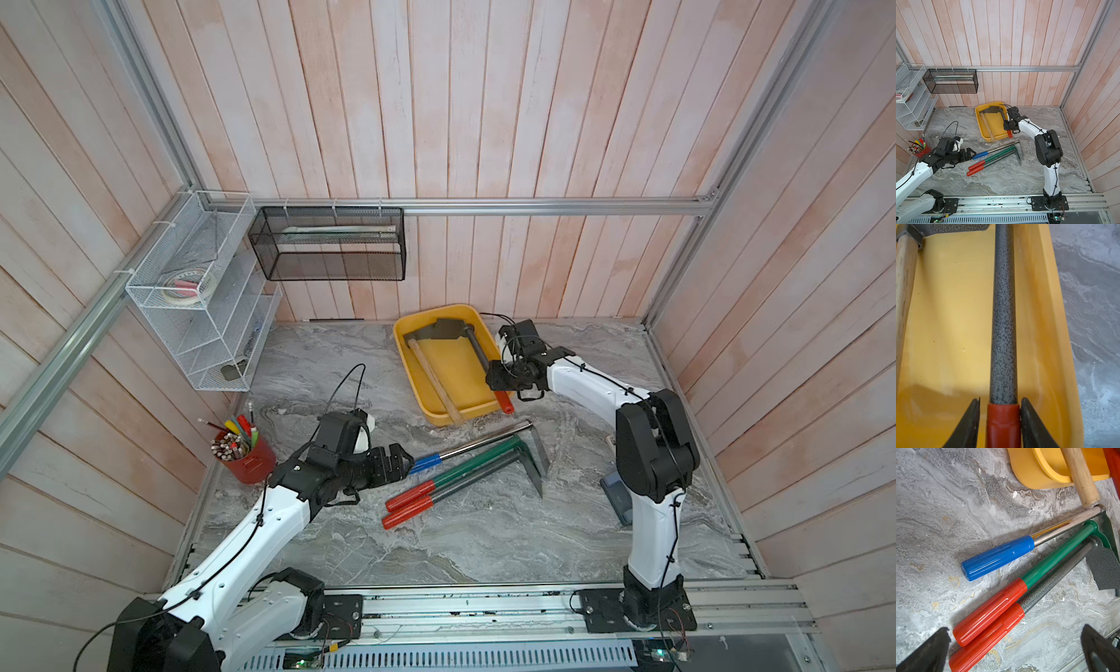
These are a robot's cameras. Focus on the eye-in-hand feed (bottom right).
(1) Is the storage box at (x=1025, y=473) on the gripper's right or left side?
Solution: right
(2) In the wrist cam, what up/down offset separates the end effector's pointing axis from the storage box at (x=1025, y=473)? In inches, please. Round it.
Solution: 4 inches up
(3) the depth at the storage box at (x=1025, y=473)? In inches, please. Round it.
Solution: roughly 7 inches
